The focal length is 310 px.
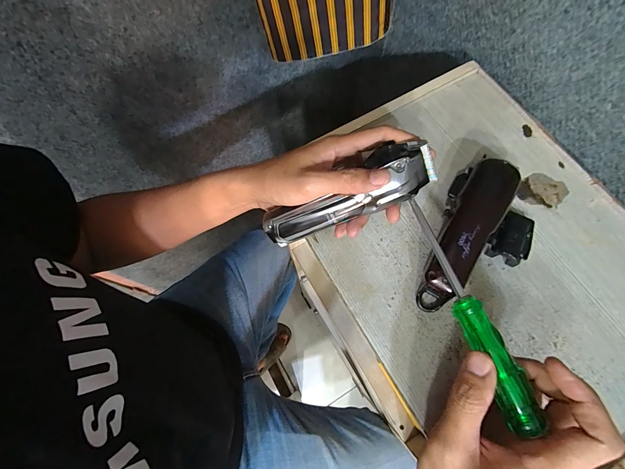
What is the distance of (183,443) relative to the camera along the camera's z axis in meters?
0.293

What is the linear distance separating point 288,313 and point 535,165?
3.286ft

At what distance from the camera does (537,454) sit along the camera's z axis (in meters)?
0.189

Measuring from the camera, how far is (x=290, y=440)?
53.9 centimetres

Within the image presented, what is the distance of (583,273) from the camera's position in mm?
311

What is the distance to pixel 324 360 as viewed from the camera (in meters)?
1.147

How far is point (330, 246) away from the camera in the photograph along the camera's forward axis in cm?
33.2

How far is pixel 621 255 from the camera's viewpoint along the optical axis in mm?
315

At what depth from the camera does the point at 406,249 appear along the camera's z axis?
12.85 inches

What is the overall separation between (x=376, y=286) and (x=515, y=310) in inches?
5.26

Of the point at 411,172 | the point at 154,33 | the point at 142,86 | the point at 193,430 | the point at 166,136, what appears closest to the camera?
the point at 411,172

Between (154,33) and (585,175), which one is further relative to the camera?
(154,33)

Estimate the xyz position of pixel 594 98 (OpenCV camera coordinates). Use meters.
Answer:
(0.301, -0.145, 0.335)

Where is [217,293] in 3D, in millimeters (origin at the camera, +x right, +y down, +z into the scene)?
(-182, 113, 602)

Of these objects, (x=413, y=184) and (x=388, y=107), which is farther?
(x=388, y=107)

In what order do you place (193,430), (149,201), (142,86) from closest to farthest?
1. (193,430)
2. (149,201)
3. (142,86)

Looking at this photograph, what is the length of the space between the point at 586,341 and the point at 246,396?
0.491 meters

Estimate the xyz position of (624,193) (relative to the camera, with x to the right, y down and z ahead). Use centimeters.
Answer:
(35.3, -4.6, 35.6)

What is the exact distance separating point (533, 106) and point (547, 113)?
18mm

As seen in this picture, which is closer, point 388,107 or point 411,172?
point 411,172

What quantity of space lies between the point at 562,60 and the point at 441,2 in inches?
7.37

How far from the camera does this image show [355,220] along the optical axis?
1.000ft

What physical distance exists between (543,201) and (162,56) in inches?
20.19
